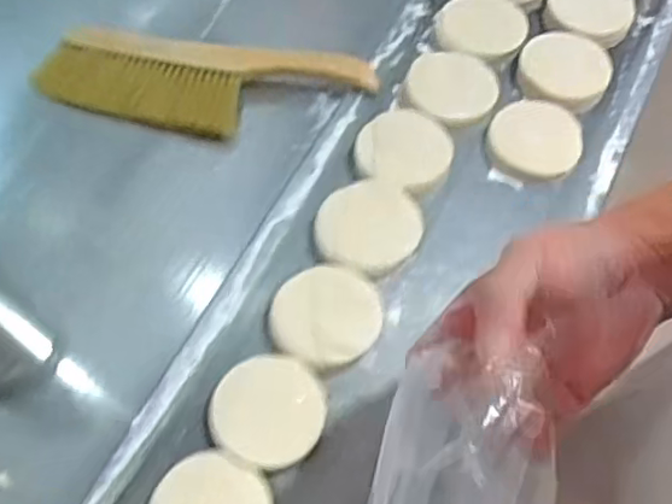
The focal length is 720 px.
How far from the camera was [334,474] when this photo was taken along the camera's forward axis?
1.785ft

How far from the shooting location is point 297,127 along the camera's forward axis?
2.432 ft

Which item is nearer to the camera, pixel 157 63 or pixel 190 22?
pixel 157 63

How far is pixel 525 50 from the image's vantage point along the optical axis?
0.733 metres

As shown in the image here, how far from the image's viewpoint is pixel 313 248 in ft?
2.053

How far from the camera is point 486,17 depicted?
74.9cm

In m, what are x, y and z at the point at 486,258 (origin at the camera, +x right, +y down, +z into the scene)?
(0.134, 0.006, 0.638)

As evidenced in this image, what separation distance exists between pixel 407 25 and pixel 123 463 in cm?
52.9

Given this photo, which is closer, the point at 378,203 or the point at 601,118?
the point at 378,203

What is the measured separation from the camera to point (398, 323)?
608 millimetres

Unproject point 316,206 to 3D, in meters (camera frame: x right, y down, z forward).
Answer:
(-0.017, -0.041, 0.649)

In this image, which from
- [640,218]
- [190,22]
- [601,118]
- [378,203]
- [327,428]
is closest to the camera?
[640,218]

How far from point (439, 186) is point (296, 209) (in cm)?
13.2

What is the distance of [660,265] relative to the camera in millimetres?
384

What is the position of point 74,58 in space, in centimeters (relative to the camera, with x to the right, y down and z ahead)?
(-27.2, -20.1, 74.6)

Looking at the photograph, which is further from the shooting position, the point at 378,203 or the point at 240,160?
the point at 240,160

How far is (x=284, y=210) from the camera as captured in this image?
2.184 feet

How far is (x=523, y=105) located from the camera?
701 millimetres

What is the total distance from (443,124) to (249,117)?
0.200 meters

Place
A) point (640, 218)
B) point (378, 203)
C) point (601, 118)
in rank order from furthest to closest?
point (601, 118)
point (378, 203)
point (640, 218)

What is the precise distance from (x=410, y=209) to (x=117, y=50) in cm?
35.2

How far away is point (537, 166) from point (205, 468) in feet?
1.303

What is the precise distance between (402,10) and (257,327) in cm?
42.0
